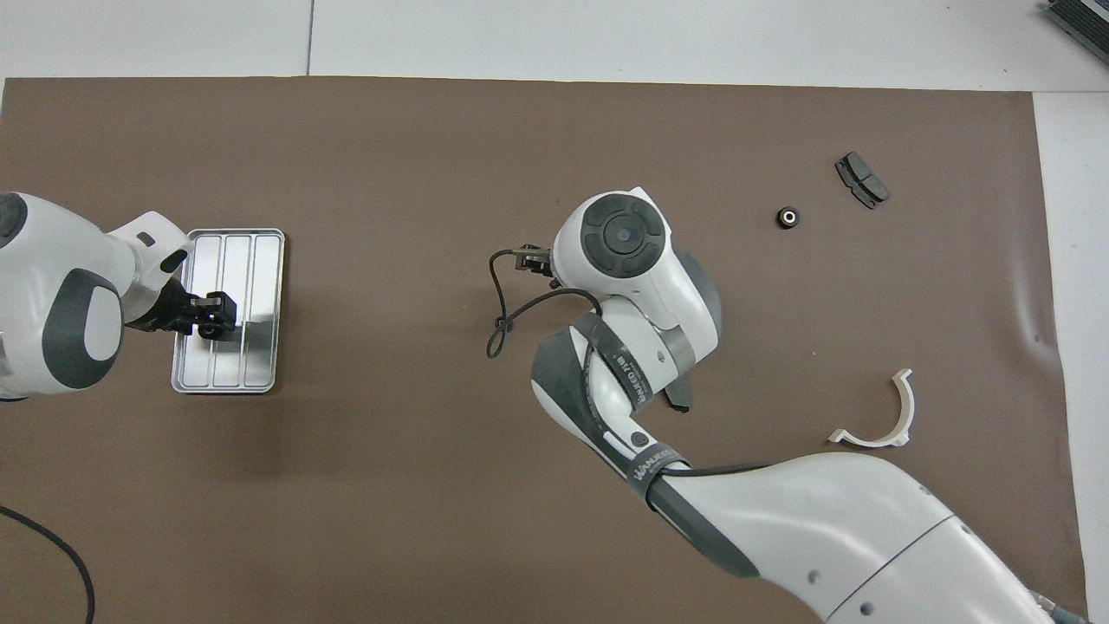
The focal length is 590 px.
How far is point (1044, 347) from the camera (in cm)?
88.3
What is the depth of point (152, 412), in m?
0.850
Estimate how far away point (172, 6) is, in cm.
95.0
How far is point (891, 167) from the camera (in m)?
0.919
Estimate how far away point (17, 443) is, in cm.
85.0
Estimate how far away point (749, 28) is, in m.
0.954
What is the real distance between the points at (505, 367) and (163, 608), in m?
0.568
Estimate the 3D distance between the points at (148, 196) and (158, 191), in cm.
1.7
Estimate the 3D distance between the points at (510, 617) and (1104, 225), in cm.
105.5
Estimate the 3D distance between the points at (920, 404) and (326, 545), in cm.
86.8
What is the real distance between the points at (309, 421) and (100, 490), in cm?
30.1
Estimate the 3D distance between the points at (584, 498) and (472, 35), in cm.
73.2
